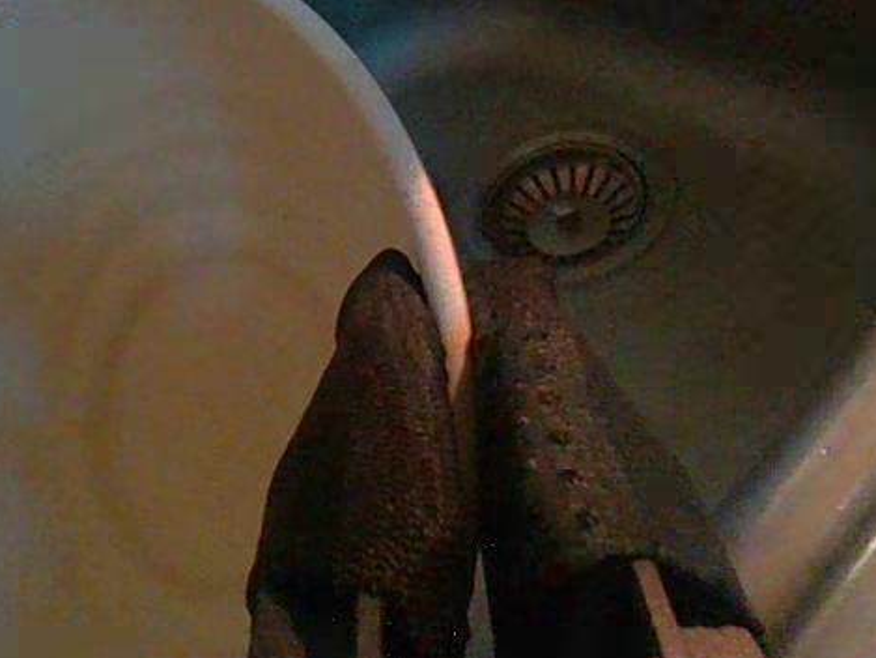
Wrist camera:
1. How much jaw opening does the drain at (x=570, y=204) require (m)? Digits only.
0.079
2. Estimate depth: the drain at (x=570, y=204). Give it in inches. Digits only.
15.0
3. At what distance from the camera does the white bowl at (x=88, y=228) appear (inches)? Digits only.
6.3
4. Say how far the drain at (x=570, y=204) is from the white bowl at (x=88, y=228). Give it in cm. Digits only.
27.3
